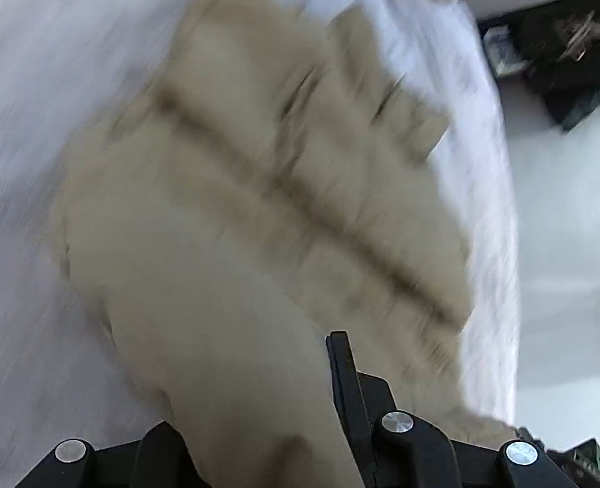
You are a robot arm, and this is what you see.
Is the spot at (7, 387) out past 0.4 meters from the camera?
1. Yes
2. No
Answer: 2.
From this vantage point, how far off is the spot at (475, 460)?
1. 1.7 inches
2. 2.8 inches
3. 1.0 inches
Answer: 2.
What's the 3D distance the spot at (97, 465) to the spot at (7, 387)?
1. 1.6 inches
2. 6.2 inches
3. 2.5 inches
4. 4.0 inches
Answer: 2.
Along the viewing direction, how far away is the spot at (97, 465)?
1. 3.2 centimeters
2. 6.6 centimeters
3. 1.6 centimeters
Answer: 2.
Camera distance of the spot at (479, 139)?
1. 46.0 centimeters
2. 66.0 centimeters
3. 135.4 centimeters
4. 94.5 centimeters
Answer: 4.
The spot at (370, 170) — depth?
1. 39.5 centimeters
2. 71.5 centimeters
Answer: 1.
